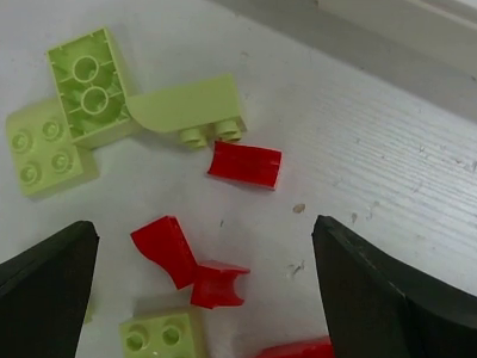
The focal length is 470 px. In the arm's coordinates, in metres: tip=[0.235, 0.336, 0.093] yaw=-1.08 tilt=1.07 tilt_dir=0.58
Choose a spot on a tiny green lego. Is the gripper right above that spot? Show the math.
Tiny green lego: pixel (163, 346)
Spot straight below the gripper: (233, 237)
Error right in the picture ≈ -0.028 m
Error up in the picture ≈ -0.045 m
Picture right, in the arm's axes = (cos(yaw), sin(yaw)) = (cos(-1.08), sin(-1.08)) = (0.471, -0.882)
Picture up, in the arm's axes = (-sin(yaw), cos(yaw)) = (0.882, 0.471)
Move = error right · picture right + error up · picture up = -0.028 · (0.471, -0.882) + (-0.045) · (0.882, 0.471) = (-0.053, 0.004) m
Goal = tip + move = (0.235, 0.336) + (-0.053, 0.004) = (0.182, 0.340) m
Distance to move = √((-0.053)² + 0.004²) = 0.053 m
Lined up (within 0.02 m)? 0.053 ≥ 0.02, so no
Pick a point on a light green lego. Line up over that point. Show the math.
Light green lego: pixel (49, 165)
Spot straight below the gripper: (233, 237)
Error right in the picture ≈ -0.079 m
Error up in the picture ≈ 0.032 m
Picture right, in the arm's axes = (cos(yaw), sin(yaw)) = (cos(-1.08), sin(-1.08)) = (0.471, -0.882)
Picture up, in the arm's axes = (-sin(yaw), cos(yaw)) = (0.882, 0.471)
Move = error right · picture right + error up · picture up = -0.079 · (0.471, -0.882) + 0.032 · (0.882, 0.471) = (-0.009, 0.085) m
Goal = tip + move = (0.235, 0.336) + (-0.009, 0.085) = (0.226, 0.421) m
Distance to move = √((-0.009)² + 0.085²) = 0.085 m
Lined up to begin with (within 0.02 m)? 0.085 ≥ 0.02, so no
